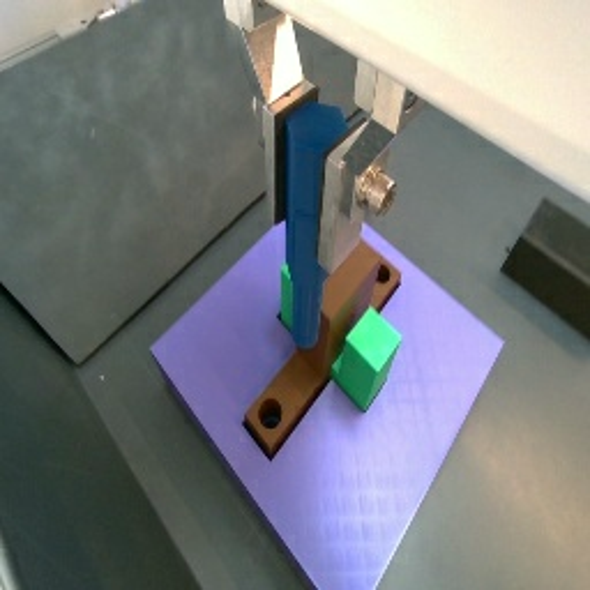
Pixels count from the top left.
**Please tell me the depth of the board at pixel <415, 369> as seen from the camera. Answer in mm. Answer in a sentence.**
The board at pixel <415, 369> lies at roughly 317 mm from the camera.

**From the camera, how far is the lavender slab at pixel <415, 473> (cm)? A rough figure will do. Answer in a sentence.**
The distance between the lens and the lavender slab at pixel <415, 473> is 28 cm.

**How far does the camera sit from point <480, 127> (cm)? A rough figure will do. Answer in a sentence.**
Point <480, 127> lies at roughly 7 cm from the camera.

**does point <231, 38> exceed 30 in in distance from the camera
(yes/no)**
No

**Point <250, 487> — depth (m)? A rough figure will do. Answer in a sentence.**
Relative to the camera, point <250, 487> sits at a depth of 0.27 m.

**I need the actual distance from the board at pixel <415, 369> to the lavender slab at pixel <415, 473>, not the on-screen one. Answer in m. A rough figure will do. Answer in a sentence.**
The board at pixel <415, 369> and the lavender slab at pixel <415, 473> sit about 0.07 m from each other.

